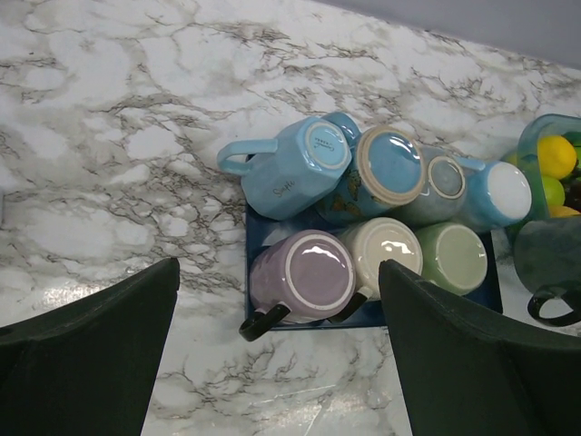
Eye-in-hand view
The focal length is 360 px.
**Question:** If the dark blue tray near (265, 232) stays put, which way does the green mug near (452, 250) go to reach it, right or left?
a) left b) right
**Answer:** a)

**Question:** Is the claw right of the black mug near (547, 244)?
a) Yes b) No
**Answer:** b)

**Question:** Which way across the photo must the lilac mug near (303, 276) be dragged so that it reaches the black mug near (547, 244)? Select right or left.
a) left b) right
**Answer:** b)

